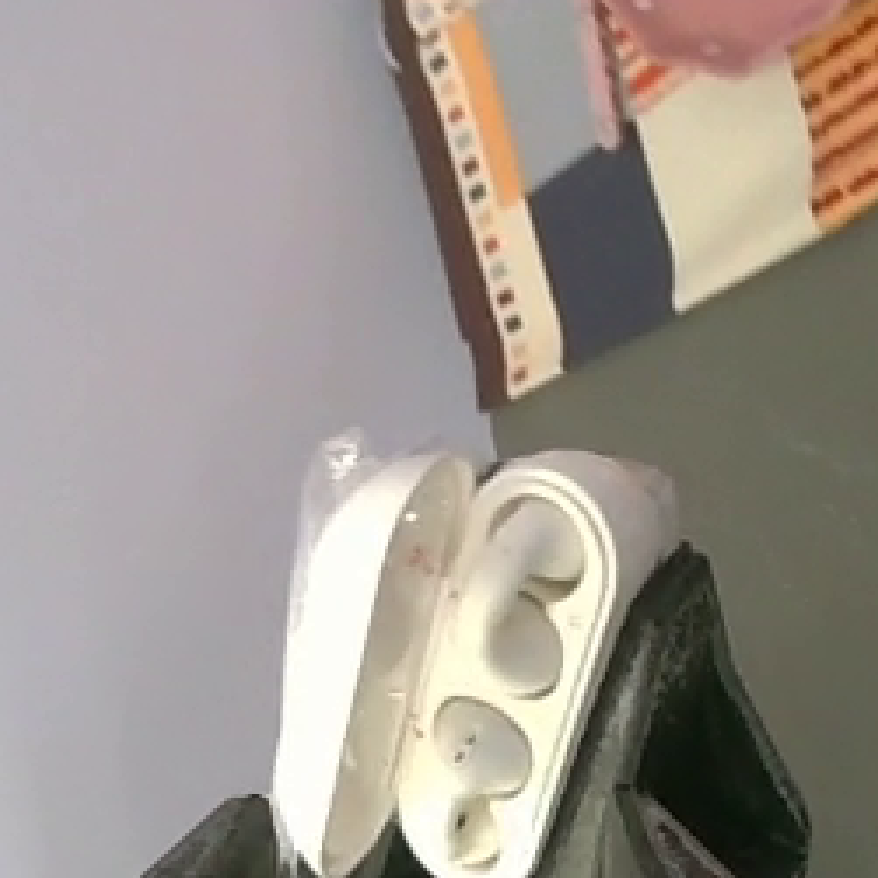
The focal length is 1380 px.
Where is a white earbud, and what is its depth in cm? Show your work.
Pixel: (533, 554)
Opposite edges: (500, 683), (539, 501)
Span in pixels = sqrt((539 - 500)**2 + (683 - 501)**2) = 186 px
True span ~ 2.5 cm
Depth = focal length * true span / span in pixels = 1380 * 2.5 / 186 = 18.5 cm
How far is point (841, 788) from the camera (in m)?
0.594
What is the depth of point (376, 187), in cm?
77.5
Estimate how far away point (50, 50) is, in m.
0.683
